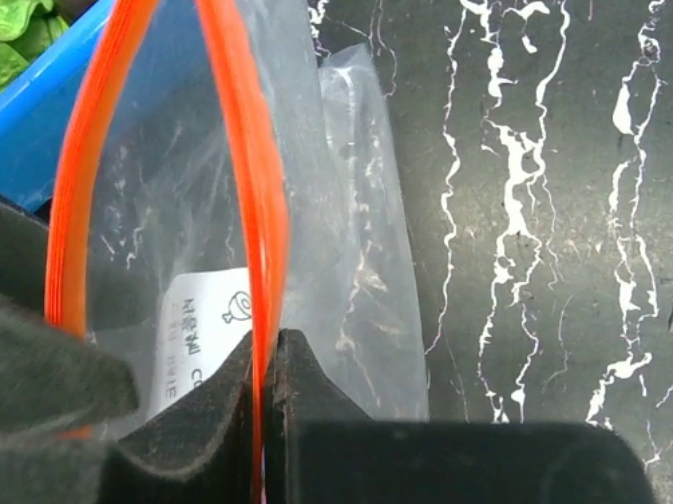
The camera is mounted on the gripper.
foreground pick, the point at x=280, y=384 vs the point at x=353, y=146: the point at x=280, y=384
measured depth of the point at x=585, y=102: 13.1 in
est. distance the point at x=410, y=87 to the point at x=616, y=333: 7.2 in
